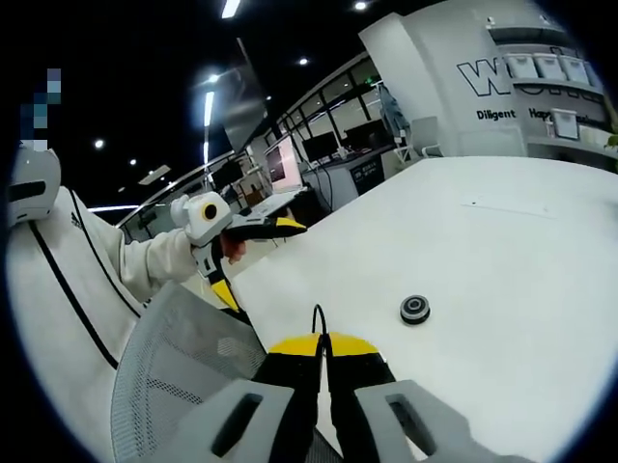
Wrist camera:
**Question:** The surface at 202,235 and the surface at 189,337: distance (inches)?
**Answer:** 5.8 inches

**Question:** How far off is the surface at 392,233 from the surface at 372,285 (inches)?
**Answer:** 6.9 inches

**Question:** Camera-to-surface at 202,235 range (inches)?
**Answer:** 10.4 inches

